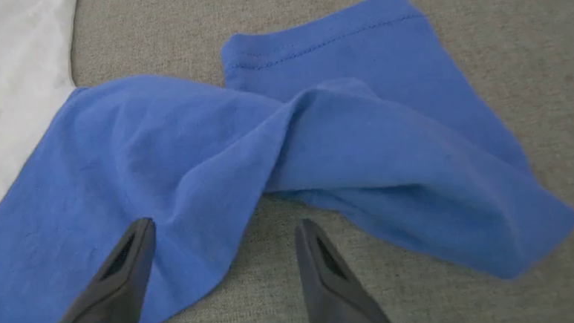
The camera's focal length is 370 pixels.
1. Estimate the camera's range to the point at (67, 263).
14.3 centimeters
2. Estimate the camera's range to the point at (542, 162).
15.5 centimeters
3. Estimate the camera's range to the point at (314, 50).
19.2 centimeters
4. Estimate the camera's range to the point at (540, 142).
16.0 centimeters
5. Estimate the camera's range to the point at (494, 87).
17.4 centimeters
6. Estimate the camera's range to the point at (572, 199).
14.7 centimeters
